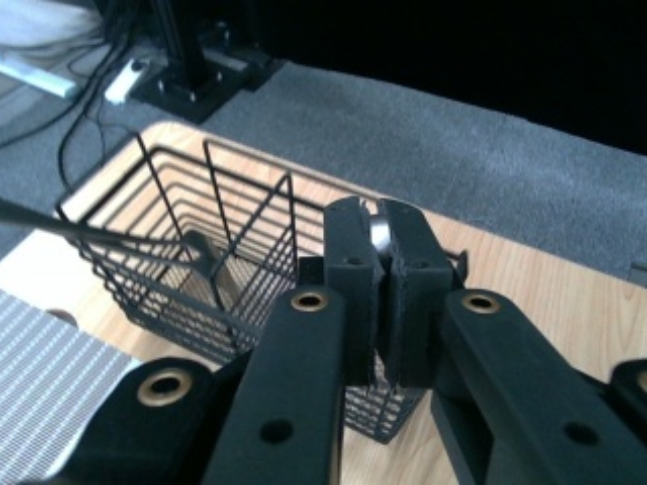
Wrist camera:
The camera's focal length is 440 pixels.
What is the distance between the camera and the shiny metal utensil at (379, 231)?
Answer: around 102 mm
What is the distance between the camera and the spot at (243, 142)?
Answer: around 1413 mm
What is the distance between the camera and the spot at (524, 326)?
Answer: around 68 mm
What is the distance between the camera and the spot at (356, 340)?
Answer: around 88 mm
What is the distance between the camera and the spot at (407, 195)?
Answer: around 1277 mm
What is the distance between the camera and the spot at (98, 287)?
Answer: around 364 mm
